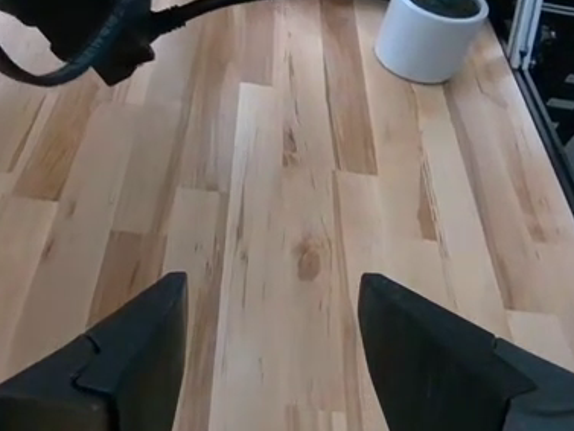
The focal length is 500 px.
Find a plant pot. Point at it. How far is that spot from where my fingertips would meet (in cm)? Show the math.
Where the fingertips would meet: pixel (283, 299), depth ≈ 11.0 cm
Plant pot: pixel (425, 40), depth ≈ 49.7 cm
Ahead = object depth - fingertip depth = 49.7 - 11.0 = 38.7 cm
Right of the fingertips ≈ 18.0 cm
Down from the fingertips ≈ -19.4 cm
Straight-line distance = √(ahead² + right² + down²) = √(38.7² + 18.0² + (-19.4)²) = 46.9 cm
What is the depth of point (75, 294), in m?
0.341
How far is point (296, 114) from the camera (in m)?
0.480
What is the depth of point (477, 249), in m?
0.412
